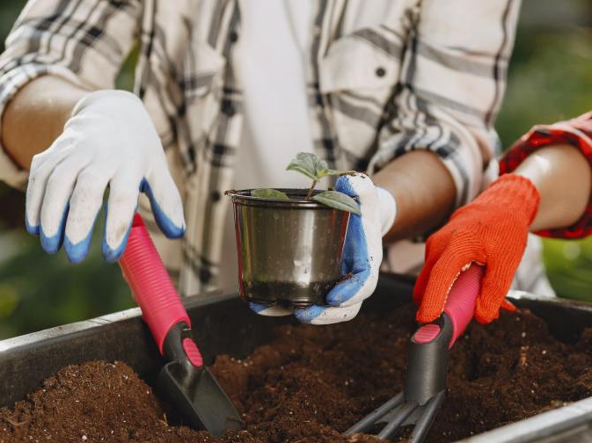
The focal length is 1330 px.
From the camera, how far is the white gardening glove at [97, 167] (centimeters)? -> 111.9 centimeters.
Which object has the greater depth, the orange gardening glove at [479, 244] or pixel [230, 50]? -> Pixel [230, 50] is deeper.
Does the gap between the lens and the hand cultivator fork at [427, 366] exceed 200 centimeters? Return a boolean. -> false
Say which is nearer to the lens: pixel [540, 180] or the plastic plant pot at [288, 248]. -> Looks like the plastic plant pot at [288, 248].
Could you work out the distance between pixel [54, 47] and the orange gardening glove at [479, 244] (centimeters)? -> About 55.7 centimeters apart.
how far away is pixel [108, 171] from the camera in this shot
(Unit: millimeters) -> Around 1124 millimeters.
